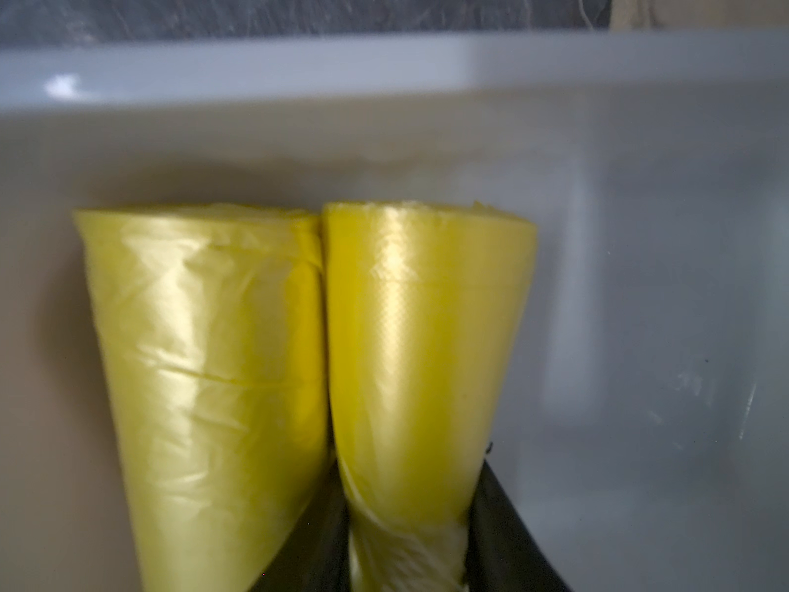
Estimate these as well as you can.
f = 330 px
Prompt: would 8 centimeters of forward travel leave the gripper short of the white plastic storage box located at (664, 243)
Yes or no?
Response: No

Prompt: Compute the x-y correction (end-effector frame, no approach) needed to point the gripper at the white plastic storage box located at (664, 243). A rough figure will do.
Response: 9 centimeters right, then 5 centimeters up

